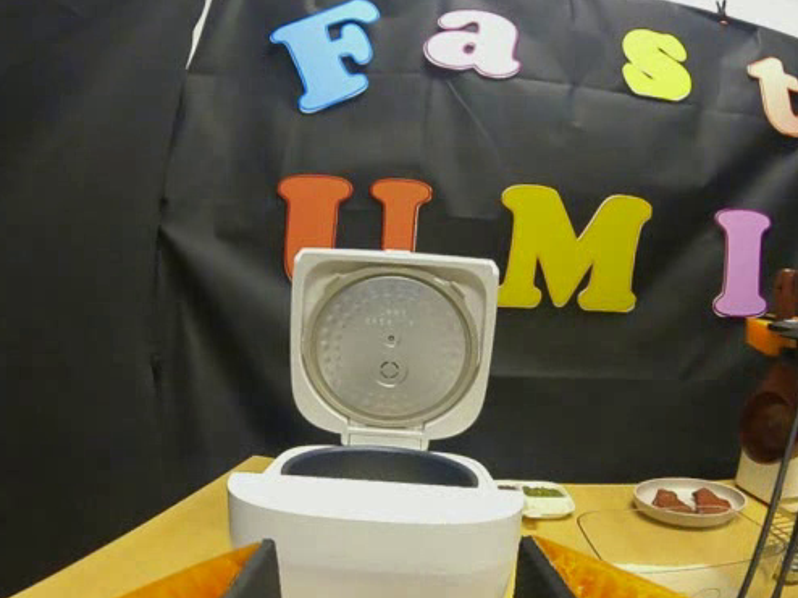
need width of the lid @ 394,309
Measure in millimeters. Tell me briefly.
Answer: The real width of the lid @ 394,309 is roughly 227 millimeters.
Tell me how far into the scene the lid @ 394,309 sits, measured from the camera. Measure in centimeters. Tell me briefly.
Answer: Along the camera's viewing axis, the lid @ 394,309 is 57.5 centimeters out.
